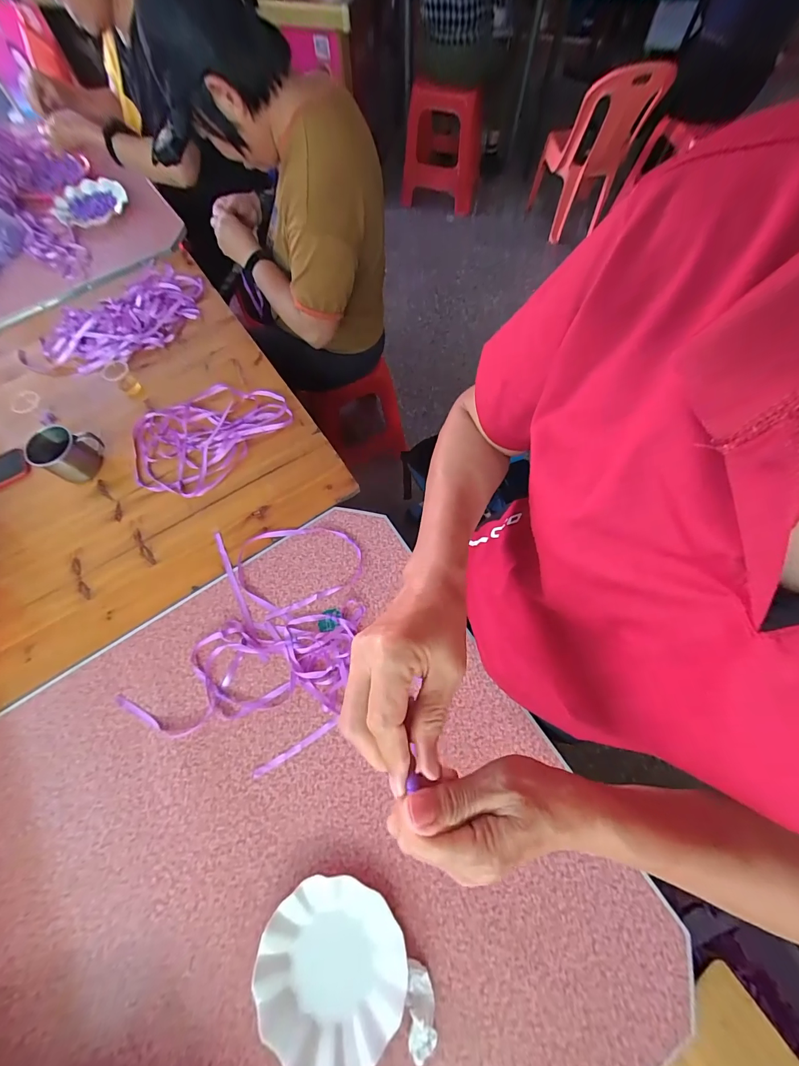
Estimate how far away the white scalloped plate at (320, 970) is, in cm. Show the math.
Endpoints: (330, 876), (330, 1065)
Physical span ~ 24.0 cm
Apparent span = 1065 - 876 = 189 px
Focal length ~ 380 px
Depth = focal length * physical span / apparent span = 380 * 24.0 / 189 = 48.3 cm
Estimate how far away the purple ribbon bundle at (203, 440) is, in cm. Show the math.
Endpoints: (136, 473), (291, 410)
Physical span ~ 34.3 cm
Apparent span = sqrt((291 - 136)**2 + (473 - 410)**2) = 167 px
Depth = focal length * physical span / apparent span = 380 * 34.3 / 167 = 78.0 cm
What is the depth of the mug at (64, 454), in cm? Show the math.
Endpoints: (25, 444), (103, 464)
Physical span ~ 15.2 cm
Apparent span = sqrt((103 - 25)**2 + (464 - 444)**2) = 81 px
Depth = focal length * physical span / apparent span = 380 * 15.2 / 81 = 71.3 cm
